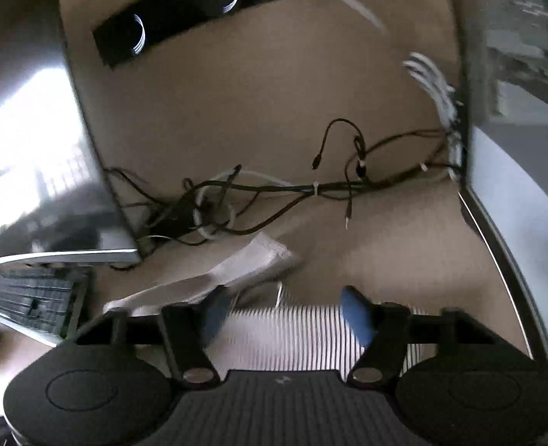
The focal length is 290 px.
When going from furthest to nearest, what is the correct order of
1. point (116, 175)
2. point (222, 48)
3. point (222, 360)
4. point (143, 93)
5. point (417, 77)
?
1. point (116, 175)
2. point (143, 93)
3. point (222, 48)
4. point (417, 77)
5. point (222, 360)

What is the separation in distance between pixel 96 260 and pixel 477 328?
35.6 centimetres

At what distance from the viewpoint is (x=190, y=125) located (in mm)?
409

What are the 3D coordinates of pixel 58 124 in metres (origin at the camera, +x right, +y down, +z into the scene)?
(-0.215, -0.097, 0.213)

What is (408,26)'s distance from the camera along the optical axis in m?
0.267

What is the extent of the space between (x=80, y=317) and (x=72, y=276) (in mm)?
66

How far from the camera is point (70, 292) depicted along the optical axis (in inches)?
13.22

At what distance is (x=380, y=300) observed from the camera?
0.861 ft

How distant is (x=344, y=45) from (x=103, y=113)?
42.0 cm

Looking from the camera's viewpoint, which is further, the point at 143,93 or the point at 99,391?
the point at 143,93

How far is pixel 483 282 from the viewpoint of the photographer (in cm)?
23.2

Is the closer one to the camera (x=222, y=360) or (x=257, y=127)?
(x=222, y=360)

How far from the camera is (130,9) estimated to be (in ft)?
0.970

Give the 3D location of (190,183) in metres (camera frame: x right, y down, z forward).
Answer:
(-0.142, -0.067, 0.470)

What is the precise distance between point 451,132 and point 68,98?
1.448 feet

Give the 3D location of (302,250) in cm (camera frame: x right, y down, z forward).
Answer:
(3.5, 3.4, 35.1)

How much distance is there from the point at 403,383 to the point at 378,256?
275 millimetres

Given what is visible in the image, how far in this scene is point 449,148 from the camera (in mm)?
332

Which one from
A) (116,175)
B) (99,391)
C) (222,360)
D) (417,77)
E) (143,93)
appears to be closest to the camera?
(99,391)

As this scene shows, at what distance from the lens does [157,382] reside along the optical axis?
5.2 centimetres

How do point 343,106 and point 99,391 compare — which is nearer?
point 99,391

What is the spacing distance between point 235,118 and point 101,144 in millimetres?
294

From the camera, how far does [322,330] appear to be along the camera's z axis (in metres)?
0.229
